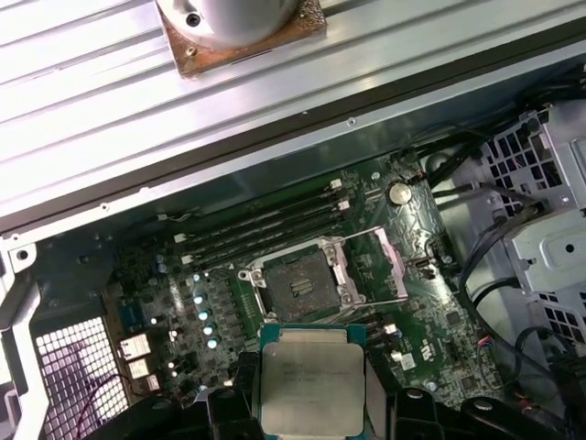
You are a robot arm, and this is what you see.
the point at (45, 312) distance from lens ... 22.1 centimeters
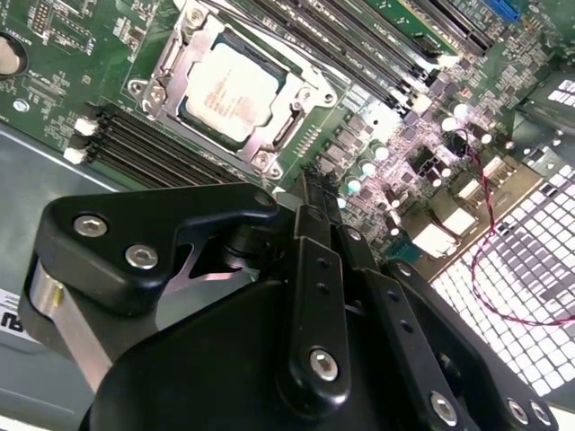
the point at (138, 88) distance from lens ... 20.1 centimeters
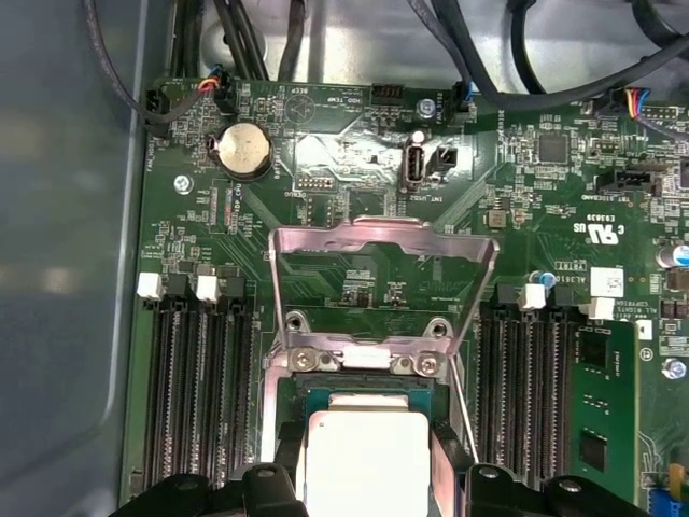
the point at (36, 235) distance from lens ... 11.2 centimeters
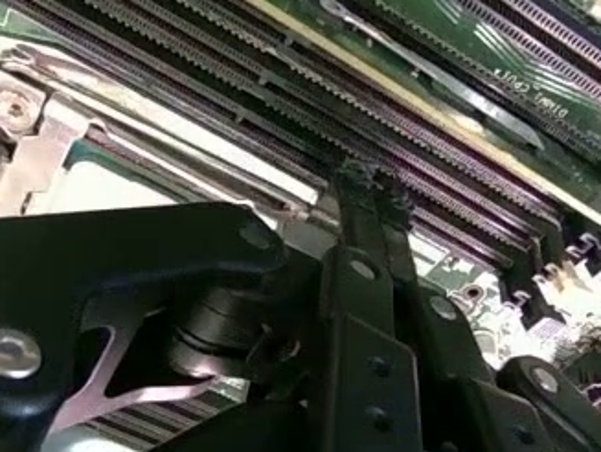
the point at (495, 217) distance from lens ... 16.1 centimeters
